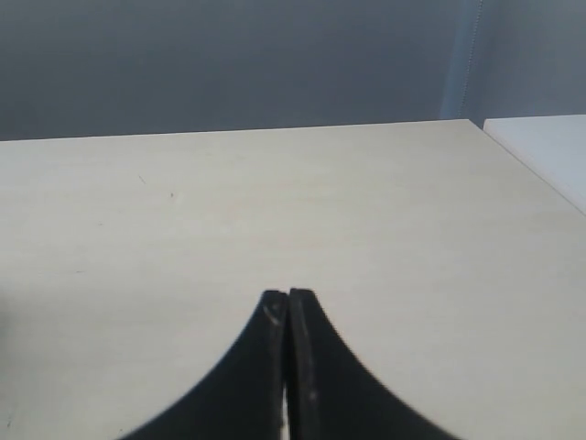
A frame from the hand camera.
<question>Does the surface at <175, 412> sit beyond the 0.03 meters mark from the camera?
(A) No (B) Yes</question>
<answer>B</answer>
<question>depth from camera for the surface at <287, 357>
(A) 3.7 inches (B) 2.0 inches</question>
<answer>A</answer>
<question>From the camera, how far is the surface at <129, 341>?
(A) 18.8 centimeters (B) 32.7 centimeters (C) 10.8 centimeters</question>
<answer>B</answer>
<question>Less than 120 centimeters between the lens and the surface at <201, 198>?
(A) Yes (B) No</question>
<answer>A</answer>
